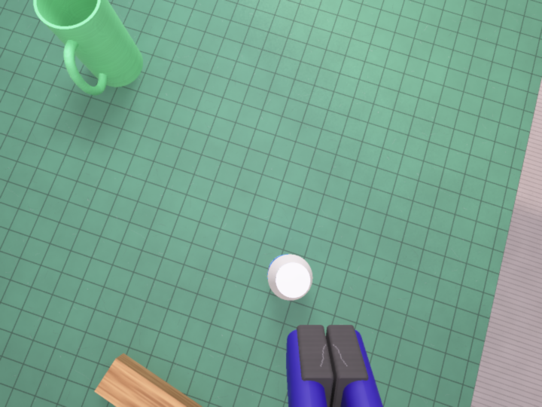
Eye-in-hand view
How far does the camera sit from the bottle at <290, 276> (m)? Number only. 0.290
Distance of the bottle at <290, 276> relative to the block at <138, 387> (m)? Number only. 0.229
Depth of the spot at pixel <415, 81> from the viewer (m)? Number only. 0.449
Say the depth of the spot at pixel <19, 42>. Use m. Number only. 0.452
What's the distance from my viewpoint to the block at <138, 387> (m)? Number only. 0.367
Is the gap between the camera and the mug at <92, 41> smaller than 0.2 meters? No
How far does the spot at pixel <19, 42> sit from the mug at <92, 41> (m)? Number only. 0.186
From the camera, how far is the spot at pixel <272, 303> (m)? Number only. 0.402
